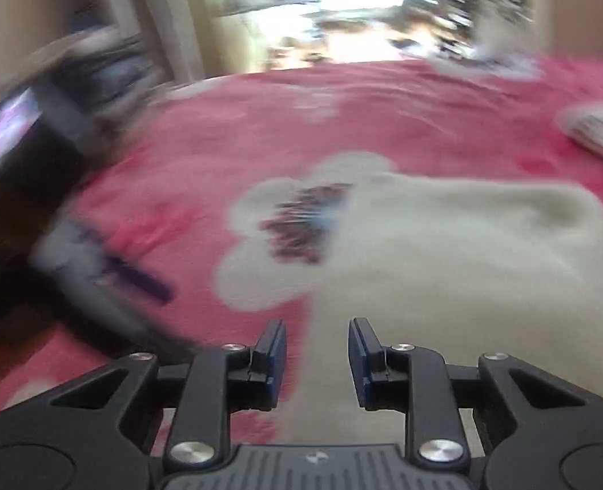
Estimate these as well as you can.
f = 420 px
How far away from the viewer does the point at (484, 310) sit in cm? 20.5 centimeters
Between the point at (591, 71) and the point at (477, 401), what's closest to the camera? the point at (477, 401)
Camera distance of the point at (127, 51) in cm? 65.7 centimeters
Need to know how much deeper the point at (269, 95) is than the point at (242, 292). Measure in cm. 33.7 centimeters
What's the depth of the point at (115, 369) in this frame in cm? 8.2 centimeters
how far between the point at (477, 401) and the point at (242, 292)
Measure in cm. 27.9 centimeters
